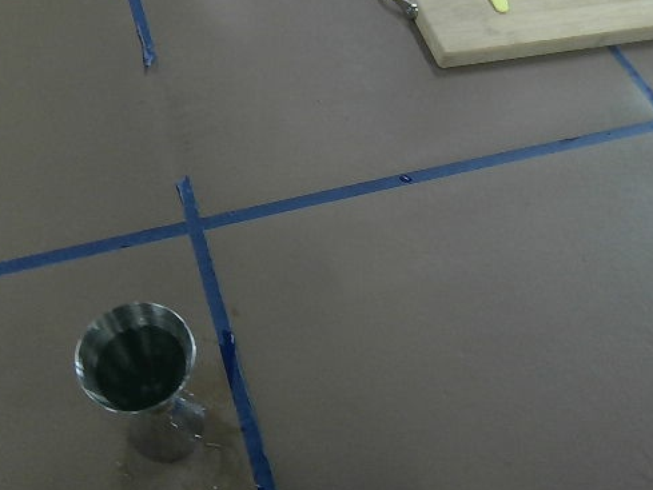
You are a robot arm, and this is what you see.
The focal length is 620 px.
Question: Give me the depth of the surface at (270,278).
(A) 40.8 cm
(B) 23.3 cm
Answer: (A)

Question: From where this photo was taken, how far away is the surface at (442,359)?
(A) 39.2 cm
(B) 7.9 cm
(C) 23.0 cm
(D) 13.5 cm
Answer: (A)

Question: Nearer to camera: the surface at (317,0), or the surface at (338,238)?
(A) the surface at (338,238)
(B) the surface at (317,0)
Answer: (A)

